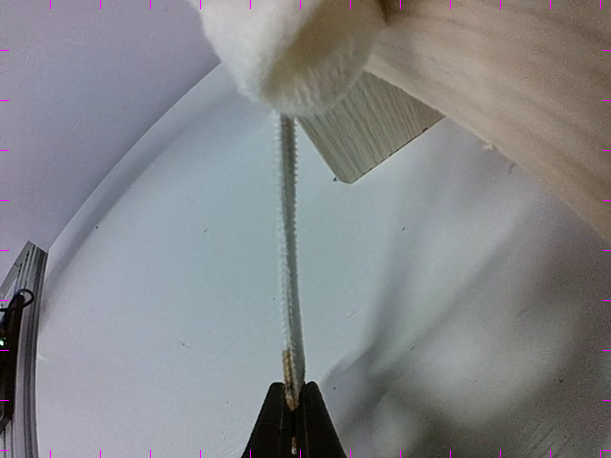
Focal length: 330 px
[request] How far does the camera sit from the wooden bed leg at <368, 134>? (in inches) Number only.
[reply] 5.8
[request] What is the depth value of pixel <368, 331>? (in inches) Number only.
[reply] 4.5
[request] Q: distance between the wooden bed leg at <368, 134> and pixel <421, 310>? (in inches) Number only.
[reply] 3.3
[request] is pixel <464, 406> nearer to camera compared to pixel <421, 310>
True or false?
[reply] true
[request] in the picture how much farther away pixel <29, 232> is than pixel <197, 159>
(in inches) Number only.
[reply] 5.4
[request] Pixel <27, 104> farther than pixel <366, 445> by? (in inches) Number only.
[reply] 9.1
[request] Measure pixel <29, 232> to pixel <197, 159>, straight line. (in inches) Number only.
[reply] 14.9
